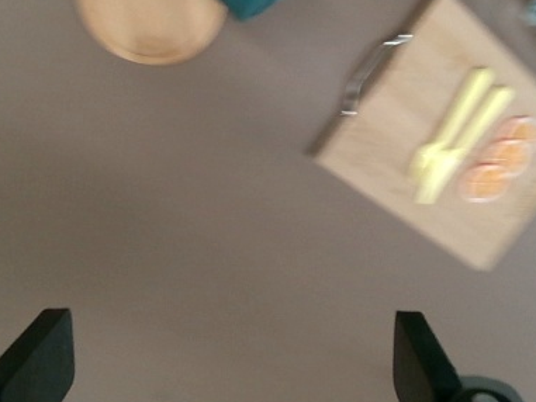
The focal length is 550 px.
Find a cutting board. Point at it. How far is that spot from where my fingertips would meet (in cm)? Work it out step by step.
Where the fingertips would meet: at (233, 342), depth ≈ 16.4 cm
Cutting board: at (367, 148), depth ≈ 63.9 cm
Ahead = object depth − fingertip depth = 63.9 − 16.4 = 47.5 cm
Right of the fingertips ≈ 12.8 cm
Down from the fingertips ≈ -4.9 cm
Total distance = √(ahead² + right² + down²) = √(47.5² + 12.8² + (-4.9)²) = 49.4 cm
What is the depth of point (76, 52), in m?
0.522
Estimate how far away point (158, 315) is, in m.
0.644
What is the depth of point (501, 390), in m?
0.105
